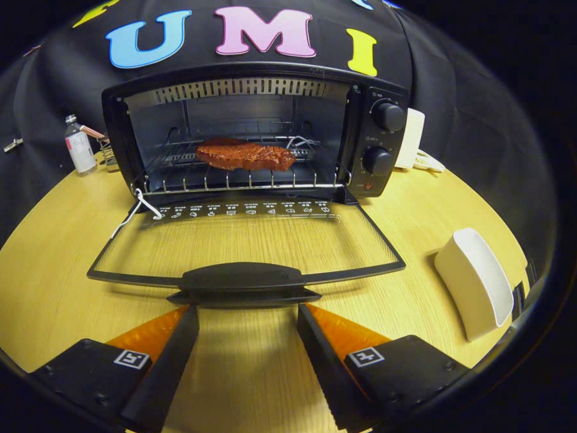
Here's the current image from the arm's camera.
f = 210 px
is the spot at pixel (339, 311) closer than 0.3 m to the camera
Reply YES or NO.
YES
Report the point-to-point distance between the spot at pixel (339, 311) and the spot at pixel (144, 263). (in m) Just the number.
0.192
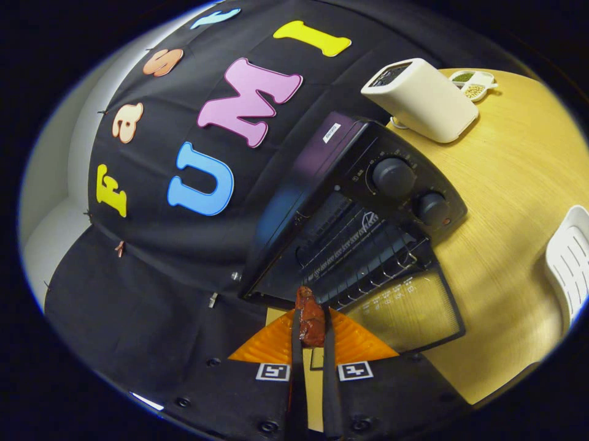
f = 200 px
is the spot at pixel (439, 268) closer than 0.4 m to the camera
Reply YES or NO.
YES
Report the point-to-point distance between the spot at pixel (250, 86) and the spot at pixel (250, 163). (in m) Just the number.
0.359
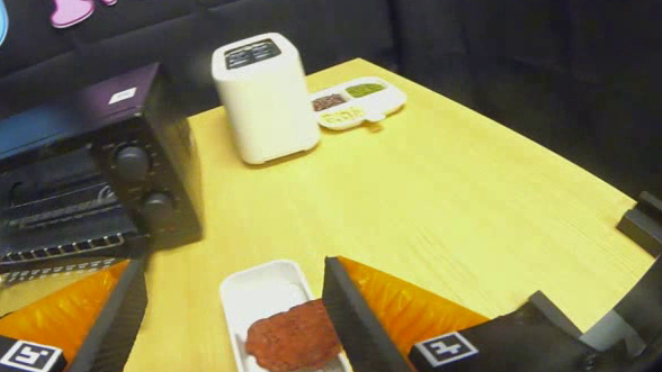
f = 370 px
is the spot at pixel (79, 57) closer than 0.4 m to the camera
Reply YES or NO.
NO
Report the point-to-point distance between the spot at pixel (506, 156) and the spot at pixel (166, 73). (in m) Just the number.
0.513
